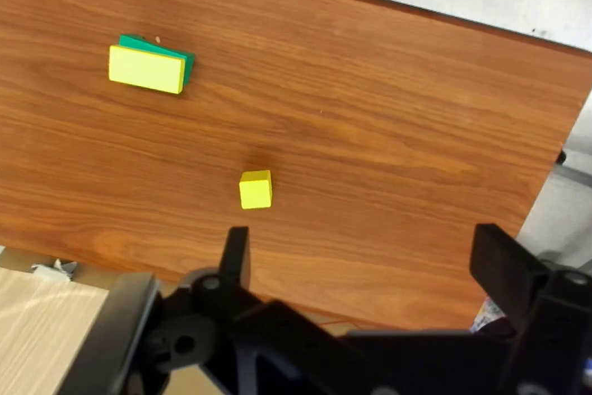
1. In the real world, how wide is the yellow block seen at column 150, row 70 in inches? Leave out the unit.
1.1
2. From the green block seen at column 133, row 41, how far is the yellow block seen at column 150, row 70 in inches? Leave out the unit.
1.5
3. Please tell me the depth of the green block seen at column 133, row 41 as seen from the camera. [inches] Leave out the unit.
14.1
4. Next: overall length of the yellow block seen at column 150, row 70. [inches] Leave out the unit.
2.4
